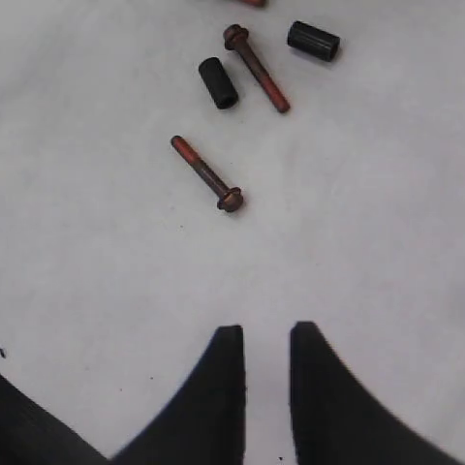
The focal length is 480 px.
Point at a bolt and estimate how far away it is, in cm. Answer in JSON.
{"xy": [235, 36], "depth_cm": 34.4}
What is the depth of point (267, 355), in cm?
31.7
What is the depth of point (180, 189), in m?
0.349
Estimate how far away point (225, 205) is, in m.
0.324
